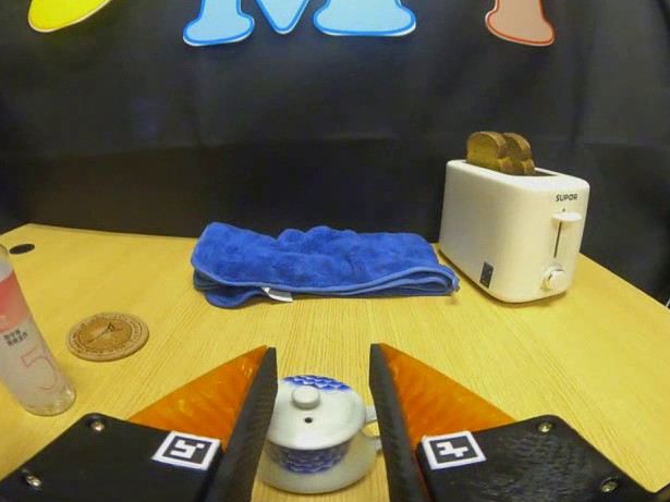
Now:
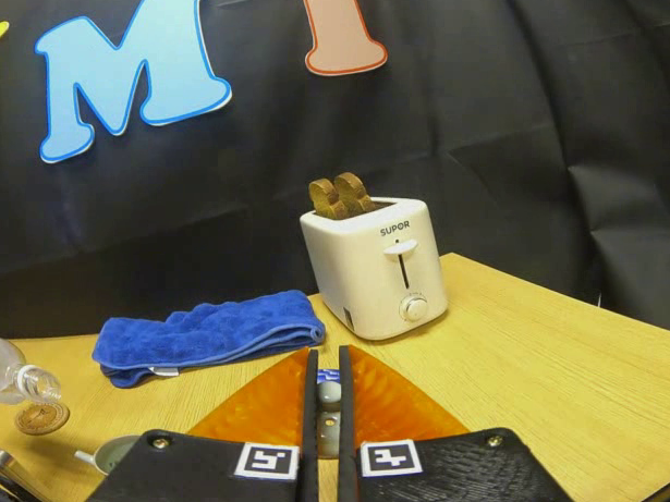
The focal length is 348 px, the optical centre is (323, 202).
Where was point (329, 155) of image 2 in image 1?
[482, 112]
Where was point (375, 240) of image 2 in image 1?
[549, 203]
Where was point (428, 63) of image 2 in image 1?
[586, 58]
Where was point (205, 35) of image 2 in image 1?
out of view
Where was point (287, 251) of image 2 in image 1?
[418, 192]
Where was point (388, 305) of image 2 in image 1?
[534, 269]
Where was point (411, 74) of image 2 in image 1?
[569, 63]
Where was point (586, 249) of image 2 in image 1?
[669, 272]
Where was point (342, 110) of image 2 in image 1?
[503, 75]
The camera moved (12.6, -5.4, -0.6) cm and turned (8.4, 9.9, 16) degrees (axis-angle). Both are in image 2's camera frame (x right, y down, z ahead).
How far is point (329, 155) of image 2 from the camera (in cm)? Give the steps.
Same point in image 1: (482, 112)
Lens distortion: too large to triangulate
Depth ≈ 61.1 cm
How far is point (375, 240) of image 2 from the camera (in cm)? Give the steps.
Same point in image 1: (549, 203)
Lens distortion: too large to triangulate
Depth ≈ 36.0 cm
